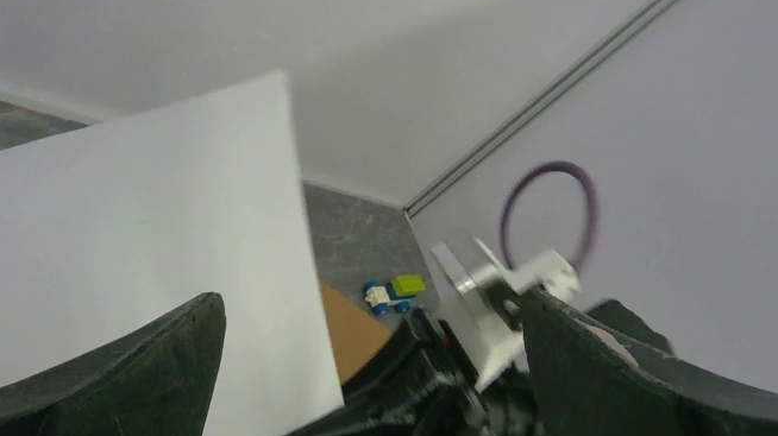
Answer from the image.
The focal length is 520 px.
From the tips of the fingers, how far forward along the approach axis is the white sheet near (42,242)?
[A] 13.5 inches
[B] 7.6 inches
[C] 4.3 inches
C

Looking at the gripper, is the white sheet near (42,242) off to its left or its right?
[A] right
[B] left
B

